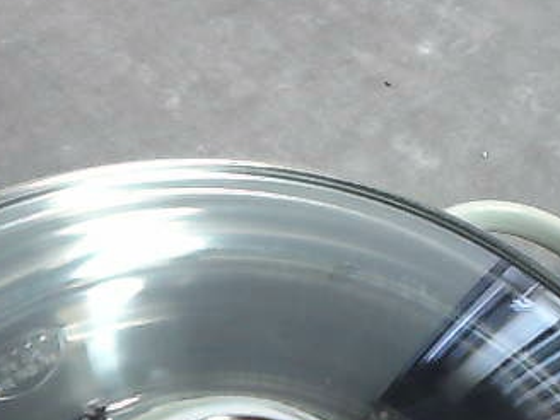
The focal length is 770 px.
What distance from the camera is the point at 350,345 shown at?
186 mm

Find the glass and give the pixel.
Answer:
(192,277)

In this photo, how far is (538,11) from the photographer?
512 millimetres

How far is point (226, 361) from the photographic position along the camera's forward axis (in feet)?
0.62

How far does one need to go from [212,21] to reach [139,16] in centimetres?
4.6

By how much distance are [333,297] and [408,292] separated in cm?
1.8

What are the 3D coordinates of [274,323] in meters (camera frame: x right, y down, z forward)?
(-0.001, 0.028, 0.188)

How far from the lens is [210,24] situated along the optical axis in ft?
1.60

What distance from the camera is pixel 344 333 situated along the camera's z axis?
0.19m

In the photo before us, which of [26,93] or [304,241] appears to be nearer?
[304,241]

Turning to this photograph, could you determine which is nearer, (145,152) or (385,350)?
(385,350)

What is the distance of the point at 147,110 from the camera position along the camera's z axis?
438 mm

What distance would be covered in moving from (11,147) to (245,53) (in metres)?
0.15

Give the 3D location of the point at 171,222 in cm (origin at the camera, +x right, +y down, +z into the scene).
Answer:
(-2.6, 0.3, 18.4)

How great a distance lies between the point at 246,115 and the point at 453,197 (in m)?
0.12

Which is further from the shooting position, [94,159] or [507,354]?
[94,159]

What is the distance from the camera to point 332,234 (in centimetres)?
18.7

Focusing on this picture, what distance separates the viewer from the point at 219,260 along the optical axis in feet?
0.61
